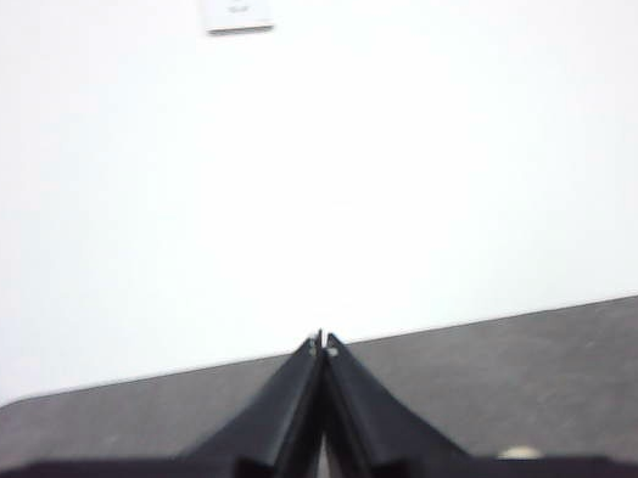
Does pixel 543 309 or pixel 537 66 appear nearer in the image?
pixel 537 66

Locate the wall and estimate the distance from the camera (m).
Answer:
(410, 167), 0.785 m

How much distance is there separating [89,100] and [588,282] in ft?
2.560

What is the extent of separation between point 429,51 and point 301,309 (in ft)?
1.324

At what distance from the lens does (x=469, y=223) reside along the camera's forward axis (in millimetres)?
819

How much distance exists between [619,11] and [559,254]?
14.09 inches

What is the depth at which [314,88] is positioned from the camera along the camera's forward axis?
74.0 centimetres

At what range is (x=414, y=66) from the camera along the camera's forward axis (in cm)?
75.3

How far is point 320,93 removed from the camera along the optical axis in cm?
74.3

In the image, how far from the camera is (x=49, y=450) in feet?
2.128

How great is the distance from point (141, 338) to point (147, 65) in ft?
1.215

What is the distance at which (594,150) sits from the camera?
2.705 ft

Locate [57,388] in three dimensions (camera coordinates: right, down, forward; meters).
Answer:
(-0.365, 0.209, 0.778)

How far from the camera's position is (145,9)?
686mm

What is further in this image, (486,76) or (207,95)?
(486,76)

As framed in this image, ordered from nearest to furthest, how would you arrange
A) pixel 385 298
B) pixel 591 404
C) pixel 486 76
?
pixel 591 404
pixel 486 76
pixel 385 298

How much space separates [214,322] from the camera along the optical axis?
793 mm

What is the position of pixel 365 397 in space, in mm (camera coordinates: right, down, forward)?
(8, 28, 97)
